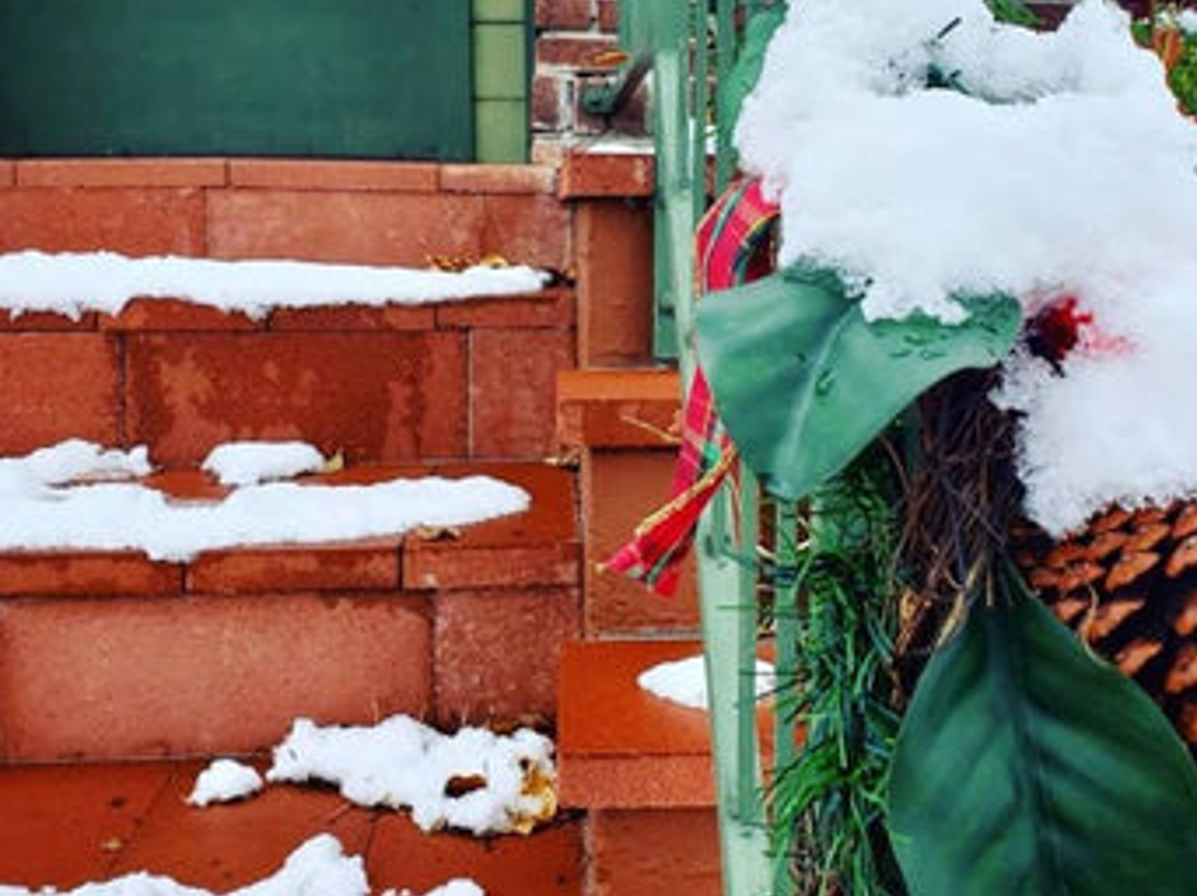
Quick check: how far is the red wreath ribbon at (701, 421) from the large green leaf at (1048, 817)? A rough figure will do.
About 34 centimetres.
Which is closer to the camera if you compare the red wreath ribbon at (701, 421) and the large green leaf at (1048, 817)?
The large green leaf is nearer.
